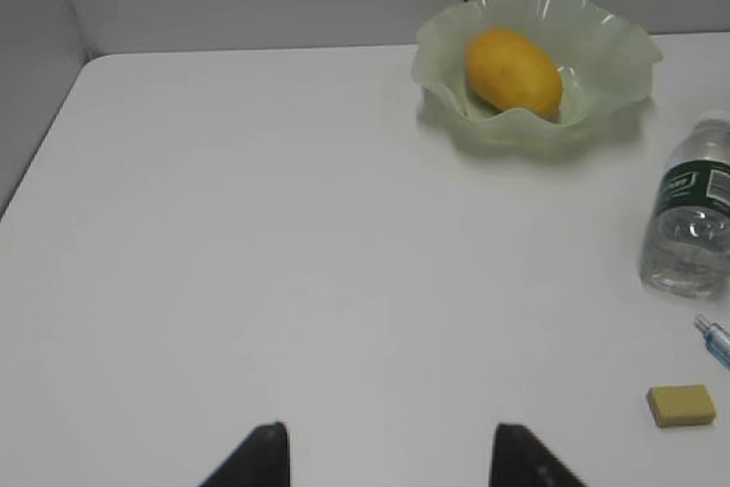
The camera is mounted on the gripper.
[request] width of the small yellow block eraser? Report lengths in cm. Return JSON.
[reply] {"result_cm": 2.2}
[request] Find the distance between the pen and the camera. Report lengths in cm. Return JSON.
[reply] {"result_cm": 41.3}
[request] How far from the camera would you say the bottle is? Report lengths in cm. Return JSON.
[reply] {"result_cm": 42.1}
